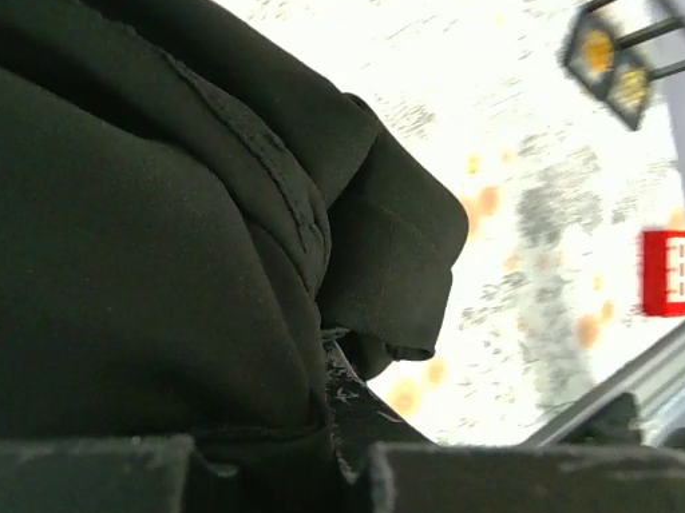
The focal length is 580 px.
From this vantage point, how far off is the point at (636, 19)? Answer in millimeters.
694 millimeters
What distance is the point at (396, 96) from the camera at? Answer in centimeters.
49.9 centimeters
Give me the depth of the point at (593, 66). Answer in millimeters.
640 millimeters
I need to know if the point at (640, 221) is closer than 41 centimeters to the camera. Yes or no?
no
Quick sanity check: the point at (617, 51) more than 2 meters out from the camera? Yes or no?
no
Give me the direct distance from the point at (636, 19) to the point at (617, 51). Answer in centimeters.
6.9 centimeters
